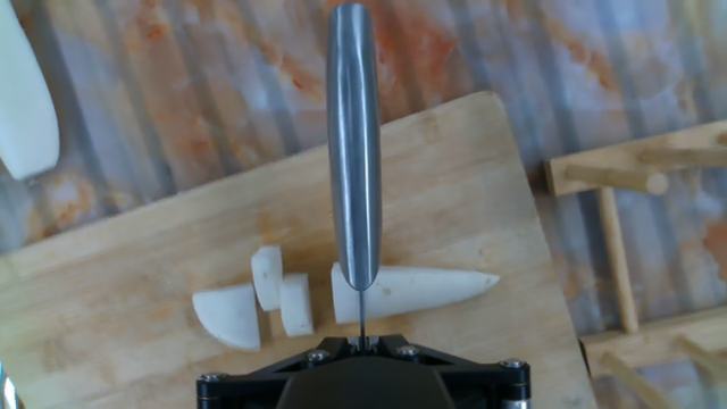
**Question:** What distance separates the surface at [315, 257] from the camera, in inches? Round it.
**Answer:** Its depth is about 12 in.

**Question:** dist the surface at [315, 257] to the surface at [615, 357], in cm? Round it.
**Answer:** Around 19 cm, point to point.

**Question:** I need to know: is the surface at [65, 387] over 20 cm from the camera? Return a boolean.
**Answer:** True

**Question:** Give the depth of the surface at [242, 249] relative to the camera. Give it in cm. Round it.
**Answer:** Maybe 31 cm.

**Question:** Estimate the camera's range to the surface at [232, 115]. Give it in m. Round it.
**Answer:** Depth: 0.32 m.

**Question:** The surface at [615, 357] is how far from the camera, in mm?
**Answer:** About 305 mm from the camera.

